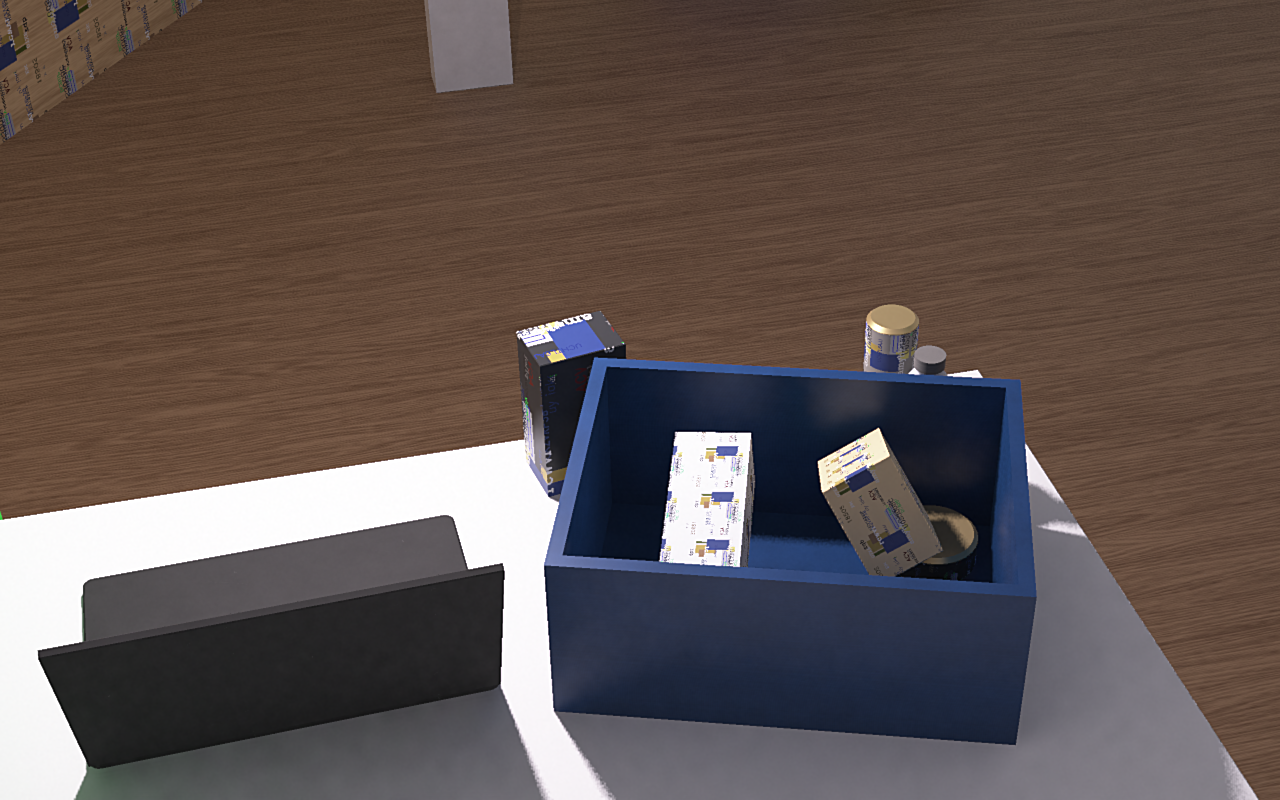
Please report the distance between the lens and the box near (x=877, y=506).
In camera coordinates, the box near (x=877, y=506) has a depth of 5.2 feet.
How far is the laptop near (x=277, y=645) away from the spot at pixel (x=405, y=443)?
The segment joining the laptop near (x=277, y=645) and the spot at pixel (x=405, y=443) has a length of 6.1 feet.
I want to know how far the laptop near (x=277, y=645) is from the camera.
The estimated depth of the laptop near (x=277, y=645) from the camera is 4.8 feet.
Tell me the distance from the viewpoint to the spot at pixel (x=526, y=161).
The image puts the spot at pixel (x=526, y=161) at a depth of 13.6 feet.
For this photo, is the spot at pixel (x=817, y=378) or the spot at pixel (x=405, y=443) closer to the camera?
Looking at the spot at pixel (x=817, y=378) and the spot at pixel (x=405, y=443), the camera sits closer to the spot at pixel (x=817, y=378).
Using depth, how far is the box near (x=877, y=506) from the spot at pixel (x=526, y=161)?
Measured in 3D, the distance from the box near (x=877, y=506) to the spot at pixel (x=526, y=161) is 8.8 feet.
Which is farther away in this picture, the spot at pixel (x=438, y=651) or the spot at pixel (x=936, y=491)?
Between the spot at pixel (x=438, y=651) and the spot at pixel (x=936, y=491), the object deeper in the scene is the spot at pixel (x=936, y=491).
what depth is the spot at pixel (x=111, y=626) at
In camera coordinates, the spot at pixel (x=111, y=626) has a depth of 5.6 feet.
